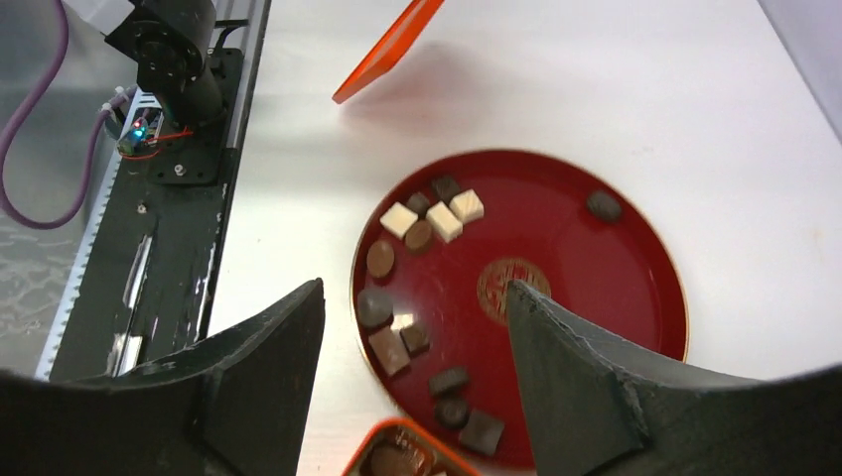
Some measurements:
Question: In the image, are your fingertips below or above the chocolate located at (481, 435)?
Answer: In the image, the fingertips are above the chocolate located at (481, 435).

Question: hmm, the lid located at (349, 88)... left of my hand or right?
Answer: Left, that's it.

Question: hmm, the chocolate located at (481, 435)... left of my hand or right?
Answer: Right, that's it.

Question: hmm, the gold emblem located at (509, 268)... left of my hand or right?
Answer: Right, that's it.

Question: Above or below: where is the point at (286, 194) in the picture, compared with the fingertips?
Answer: In the picture, the point at (286, 194) is above the fingertips.

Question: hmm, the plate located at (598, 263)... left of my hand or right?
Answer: Right, that's it.

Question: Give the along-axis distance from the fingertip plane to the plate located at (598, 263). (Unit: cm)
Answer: Something like 17 centimetres.

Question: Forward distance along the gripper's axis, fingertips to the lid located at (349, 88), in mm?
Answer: It's 320 millimetres.

